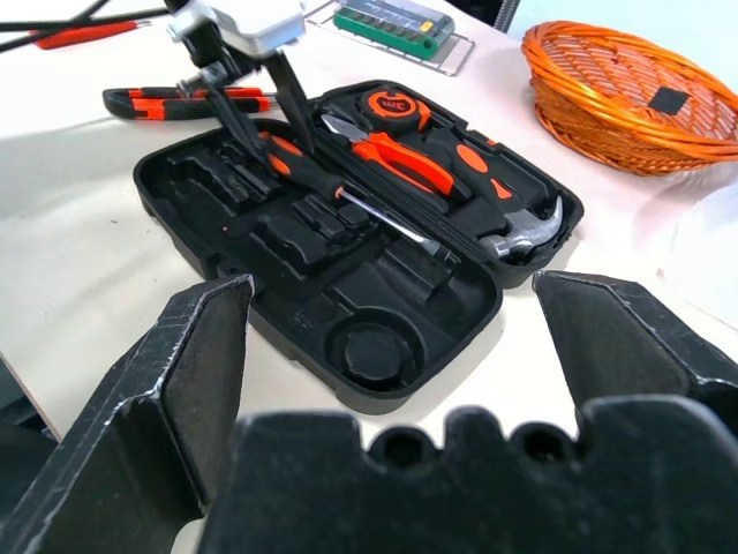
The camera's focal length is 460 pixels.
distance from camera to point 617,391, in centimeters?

7 cm

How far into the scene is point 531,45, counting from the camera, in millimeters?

499 mm

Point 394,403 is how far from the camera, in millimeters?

248 mm

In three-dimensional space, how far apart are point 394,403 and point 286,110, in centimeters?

24 cm

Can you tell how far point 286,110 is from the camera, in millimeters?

358 mm

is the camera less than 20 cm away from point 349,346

no

